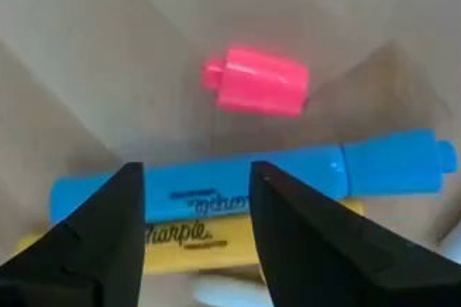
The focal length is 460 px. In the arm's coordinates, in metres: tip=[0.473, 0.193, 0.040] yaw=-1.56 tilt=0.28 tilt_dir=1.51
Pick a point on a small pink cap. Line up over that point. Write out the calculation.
Small pink cap: pixel (257, 80)
Going straight down, the gripper lands at: (232, 126)
Gap right in the image ≈ 0.007 m
Gap up in the image ≈ 0.017 m
Image right, in the arm's axes = (cos(yaw), sin(yaw)) = (cos(-1.56), sin(-1.56)) = (0.011, -1.000)
Image up, in the arm's axes = (-sin(yaw), cos(yaw)) = (1.000, 0.011)
Move = gap right * image right + gap up * image up = 0.007 * (0.011, -1.000) + 0.017 * (1.000, 0.011) = (0.017, -0.007) m
Goal = tip + move = (0.473, 0.193) + (0.017, -0.007) = (0.490, 0.186) m
Length of the move = sqrt(0.017^2 + (-0.007)^2) = 0.018 m
Lined up before the move (within 0.02 m)? 0.018 < 0.02, so yes
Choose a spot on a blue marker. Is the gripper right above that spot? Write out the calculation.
Blue marker: pixel (398, 162)
Going straight down, the gripper lands at: (232, 126)
Gap right in the image ≈ 0.047 m
Gap up in the image ≈ -0.002 m
Image right, in the arm's axes = (cos(yaw), sin(yaw)) = (cos(-1.56), sin(-1.56)) = (0.011, -1.000)
Image up, in the arm's axes = (-sin(yaw), cos(yaw)) = (1.000, 0.011)
Move = gap right * image right + gap up * image up = 0.047 * (0.011, -1.000) + (-0.002) * (1.000, 0.011) = (-0.001, -0.047) m
Goal = tip + move = (0.473, 0.193) + (-0.001, -0.047) = (0.472, 0.146) m
Length of the move = sqrt((-0.001)^2 + (-0.047)^2) = 0.047 m
Lined up (within 0.02 m)? 0.047 >= 0.02, so no
